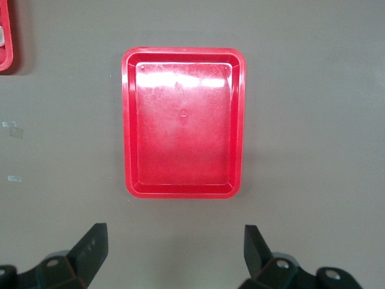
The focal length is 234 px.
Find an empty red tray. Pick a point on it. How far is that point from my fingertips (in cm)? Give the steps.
Where the fingertips would meet: at (178, 230), depth: about 16.4 cm
Empty red tray: at (128, 120), depth: about 51.0 cm
Ahead = object depth - fingertip depth = 51.0 - 16.4 = 34.6 cm
Right of the fingertips: about -13.3 cm
Down from the fingertips: about -11.4 cm
Straight-line distance = sqrt(ahead^2 + right^2 + down^2) = sqrt(34.6^2 + (-13.3)^2 + (-11.4)^2) = 38.8 cm
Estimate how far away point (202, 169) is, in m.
0.56
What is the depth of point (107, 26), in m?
0.51
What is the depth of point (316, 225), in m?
0.59
